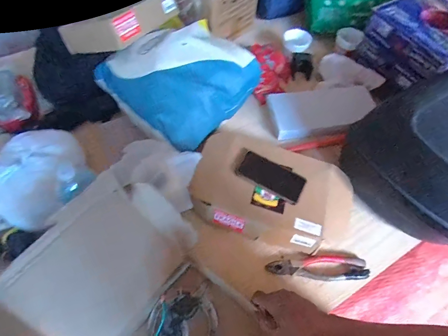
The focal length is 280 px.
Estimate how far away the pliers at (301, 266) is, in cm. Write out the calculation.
Edge pixels: (265, 269), (369, 269)
Real size parallel to the image plane ≈ 23.9 cm
Apparent size = 369 - 265 = 104 px
Distance from the camera = focal length * real size / apparent size = 280 * 23.9 / 104 = 64.3 cm
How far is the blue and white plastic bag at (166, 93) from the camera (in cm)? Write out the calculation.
Edge pixels: (138, 126), (230, 41)
Real size parallel to the image plane ≈ 33.3 cm
Apparent size = sqrt((230 - 138)^2 + (126 - 41)^2) = 125 px
Distance from the camera = focal length * real size / apparent size = 280 * 33.3 / 125 = 74.6 cm
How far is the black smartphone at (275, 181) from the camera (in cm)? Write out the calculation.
Edge pixels: (242, 160), (301, 192)
Real size parallel to the image plane ≈ 16.1 cm
Apparent size = sqrt((301 - 242)^2 + (192 - 160)^2) = 67 px
Distance from the camera = focal length * real size / apparent size = 280 * 16.1 / 67 = 67.3 cm
